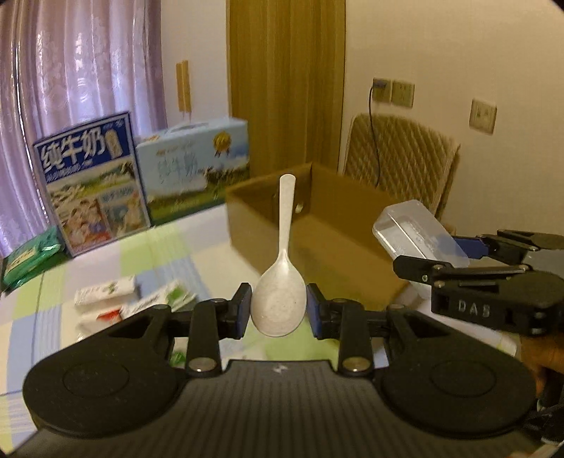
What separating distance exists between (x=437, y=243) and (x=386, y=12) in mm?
900

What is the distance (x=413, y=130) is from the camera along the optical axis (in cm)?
72.3

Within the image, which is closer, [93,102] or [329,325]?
[329,325]

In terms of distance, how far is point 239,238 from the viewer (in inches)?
18.14

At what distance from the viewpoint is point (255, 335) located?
34.3cm

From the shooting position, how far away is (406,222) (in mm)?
207

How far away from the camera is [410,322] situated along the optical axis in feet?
0.270

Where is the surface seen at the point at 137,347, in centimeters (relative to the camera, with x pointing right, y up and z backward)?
(-4.1, -3.5, -6.0)

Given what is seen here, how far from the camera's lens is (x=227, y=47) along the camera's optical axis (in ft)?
1.967

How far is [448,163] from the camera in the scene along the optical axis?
2.127 ft

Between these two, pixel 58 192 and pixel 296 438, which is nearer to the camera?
pixel 296 438

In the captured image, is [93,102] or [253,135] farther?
[93,102]

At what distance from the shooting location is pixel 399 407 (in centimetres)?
4.2

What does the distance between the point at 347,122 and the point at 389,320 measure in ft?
3.341

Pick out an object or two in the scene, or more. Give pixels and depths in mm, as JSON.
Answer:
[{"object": "checked tablecloth", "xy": [105, 260], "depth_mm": 455}, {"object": "open cardboard box", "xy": [317, 225], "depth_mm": 576}, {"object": "white spoon", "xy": [280, 302], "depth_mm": 149}]

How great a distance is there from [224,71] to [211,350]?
0.768 meters

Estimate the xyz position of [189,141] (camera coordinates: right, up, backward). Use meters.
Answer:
(-0.203, 0.182, -0.529)

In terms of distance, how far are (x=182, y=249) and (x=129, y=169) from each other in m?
0.204
